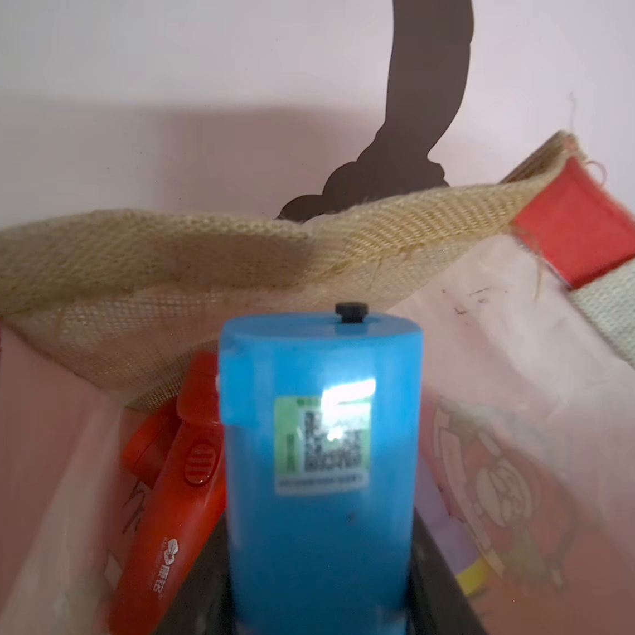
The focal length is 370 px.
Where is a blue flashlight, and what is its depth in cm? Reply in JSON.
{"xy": [315, 371], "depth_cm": 6.1}
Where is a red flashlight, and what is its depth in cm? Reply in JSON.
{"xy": [170, 522], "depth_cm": 17.2}
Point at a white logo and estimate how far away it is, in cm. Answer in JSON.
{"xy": [168, 561], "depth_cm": 16.6}
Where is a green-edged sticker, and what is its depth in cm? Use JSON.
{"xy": [322, 446], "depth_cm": 6.3}
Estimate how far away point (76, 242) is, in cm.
7.6
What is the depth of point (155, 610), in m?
0.16
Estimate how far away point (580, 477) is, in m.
0.17
